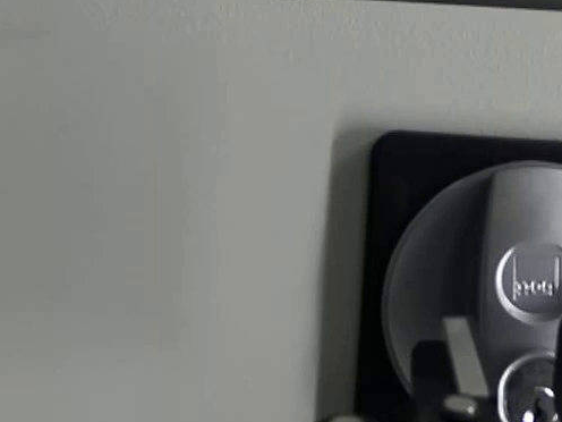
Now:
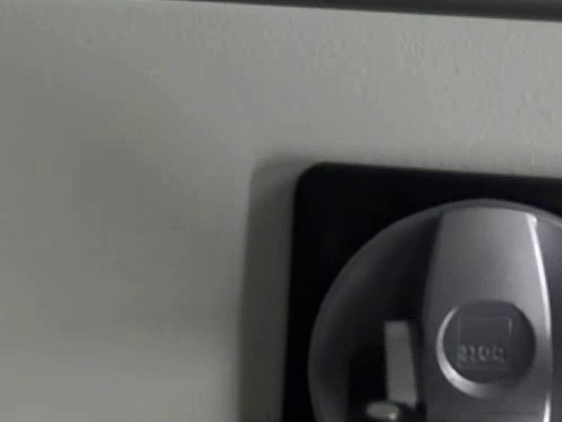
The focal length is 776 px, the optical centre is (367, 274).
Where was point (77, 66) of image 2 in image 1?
[182, 50]
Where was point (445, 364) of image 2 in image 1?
[504, 298]
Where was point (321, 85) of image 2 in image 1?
[392, 66]
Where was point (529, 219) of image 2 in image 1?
out of view
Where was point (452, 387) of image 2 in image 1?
[510, 317]
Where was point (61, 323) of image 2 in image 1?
[164, 273]
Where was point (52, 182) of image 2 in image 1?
[158, 150]
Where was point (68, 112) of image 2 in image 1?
[173, 90]
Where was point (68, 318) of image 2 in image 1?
[170, 268]
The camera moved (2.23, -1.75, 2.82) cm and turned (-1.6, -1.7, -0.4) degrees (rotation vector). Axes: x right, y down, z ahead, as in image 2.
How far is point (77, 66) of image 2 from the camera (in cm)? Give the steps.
Match in image 1: (182, 50)
Lens distortion: small
Corrected for the turn = (182, 50) rotated by (1.6, 1.7, 0.4) degrees = (206, 27)
Shift in x = 206 - 77 = 129 px
Pixels from centre = 206 - 367 = -161 px
Depth = (focal length * move right - pixels from centre * move ahead) / shift = (776 * 2.23 - (-161) * 2.82) / 129 = (1730.48 - (-454.02)) / 129 = 2184.5 / 129 = 16.9 cm
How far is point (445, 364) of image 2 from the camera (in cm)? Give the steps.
Match in image 1: (504, 298)
Lens distortion: small
Corrected for the turn = (504, 298) rotated by (1.6, 1.7, 0.4) degrees = (528, 277)
Shift in y = 277 - 364 = -87 px
Pixels from centre = 277 - 274 = 3 px
Depth = (focal length * move down - pixels from centre * move ahead) / shift = (776 * (-1.75) - 3 * 2.82) / (-87) = (-1358 - 8.46) / (-87) = -1366.46 / (-87) = 15.7 cm
